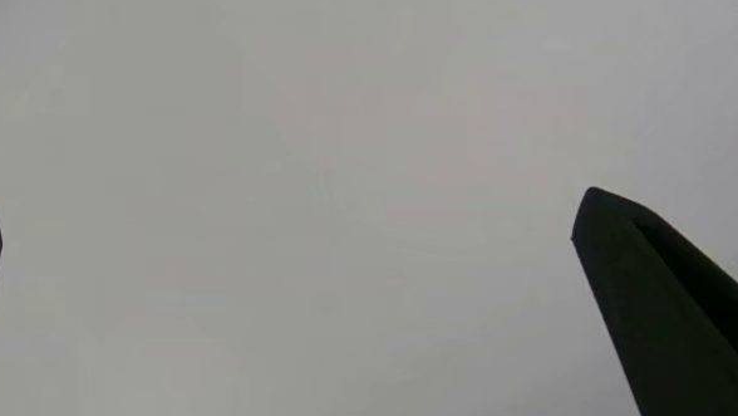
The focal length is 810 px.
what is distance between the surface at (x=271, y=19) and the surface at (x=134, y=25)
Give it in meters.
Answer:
0.094 meters
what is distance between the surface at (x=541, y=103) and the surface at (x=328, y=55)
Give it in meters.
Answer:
0.117 meters
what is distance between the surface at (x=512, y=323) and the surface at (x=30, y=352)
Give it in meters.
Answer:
0.334 meters
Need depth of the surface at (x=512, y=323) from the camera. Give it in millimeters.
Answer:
436 millimeters
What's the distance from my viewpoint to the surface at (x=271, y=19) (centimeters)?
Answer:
46.5 centimeters
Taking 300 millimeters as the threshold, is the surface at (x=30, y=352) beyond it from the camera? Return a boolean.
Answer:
true
